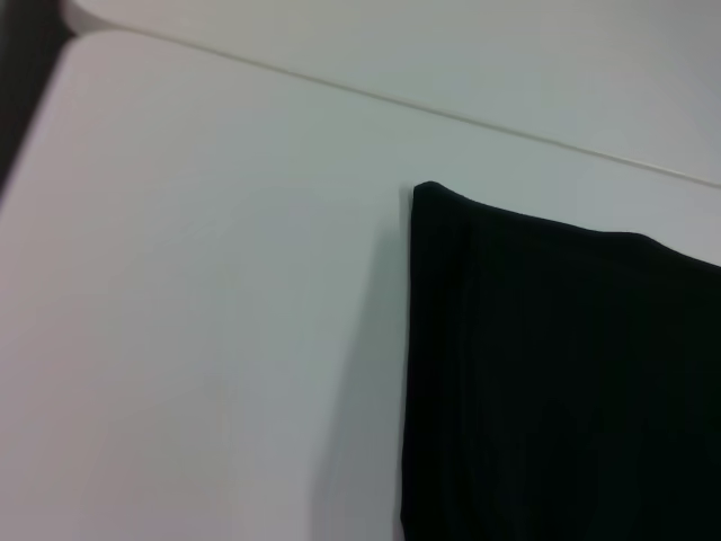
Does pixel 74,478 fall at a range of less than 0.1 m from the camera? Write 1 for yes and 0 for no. 0
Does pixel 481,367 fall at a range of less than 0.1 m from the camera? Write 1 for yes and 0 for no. 0
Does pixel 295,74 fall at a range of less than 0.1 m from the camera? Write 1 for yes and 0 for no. 0
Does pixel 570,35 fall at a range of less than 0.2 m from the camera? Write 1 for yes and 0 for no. 0
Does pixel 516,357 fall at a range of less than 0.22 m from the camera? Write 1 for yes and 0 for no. 0
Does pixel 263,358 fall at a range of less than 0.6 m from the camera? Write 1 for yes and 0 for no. 1
